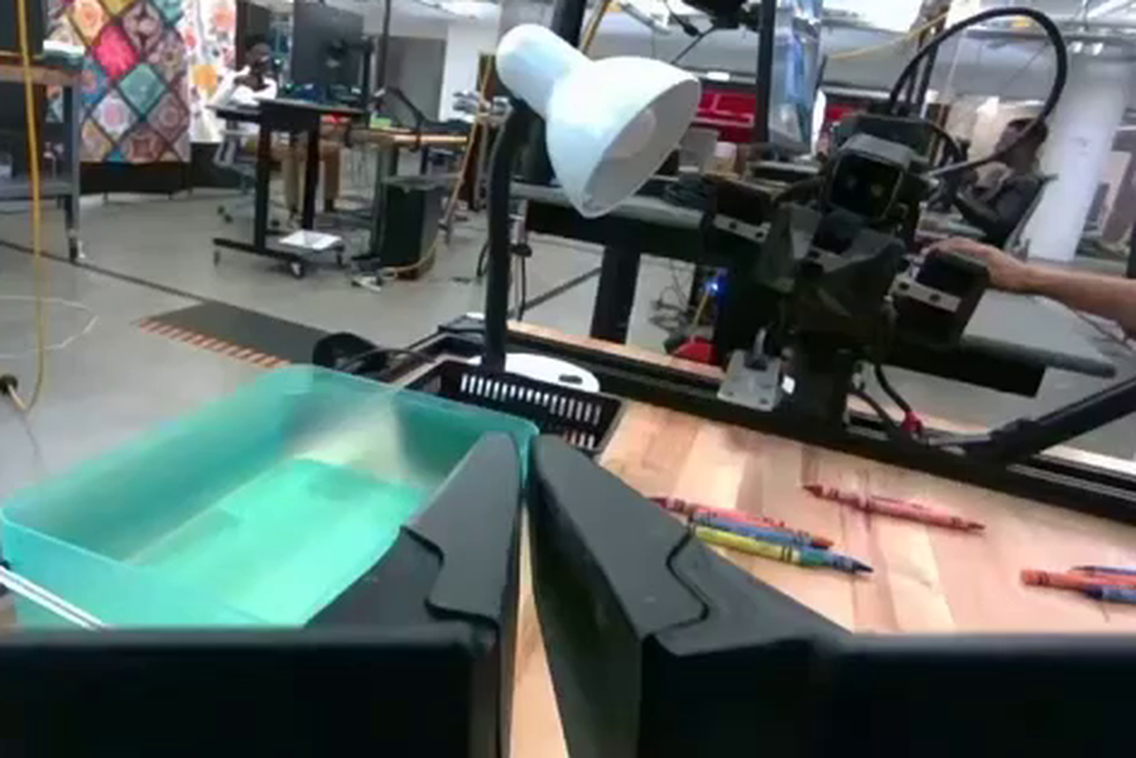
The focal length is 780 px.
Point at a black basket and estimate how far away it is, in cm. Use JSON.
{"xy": [574, 412], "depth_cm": 61.0}
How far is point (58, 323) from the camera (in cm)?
333.2
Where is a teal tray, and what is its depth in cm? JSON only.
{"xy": [215, 528], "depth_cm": 45.8}
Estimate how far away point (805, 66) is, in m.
1.163
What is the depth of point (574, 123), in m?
0.576
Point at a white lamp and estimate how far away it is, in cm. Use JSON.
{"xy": [617, 104], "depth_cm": 55.9}
